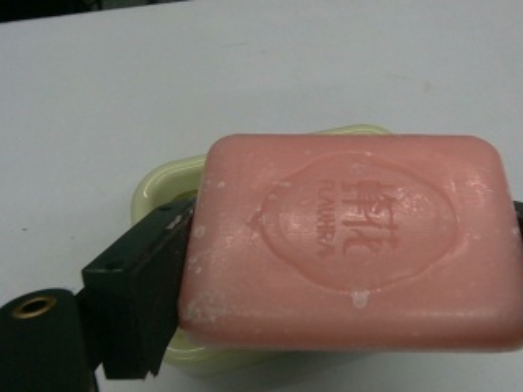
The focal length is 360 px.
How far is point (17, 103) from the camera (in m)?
0.209
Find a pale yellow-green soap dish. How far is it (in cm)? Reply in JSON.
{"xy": [160, 185], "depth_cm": 15.1}
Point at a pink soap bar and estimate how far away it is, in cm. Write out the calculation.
Pixel: (357, 240)
Endpoints: (190, 242), (520, 242)
Apparent size = 520 - 190 = 330 px
Real size ~ 7.3 cm
Distance from the camera = focal length * real size / apparent size = 360 * 7.3 / 330 = 8.0 cm
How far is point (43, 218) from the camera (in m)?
0.175
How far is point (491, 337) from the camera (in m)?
0.069
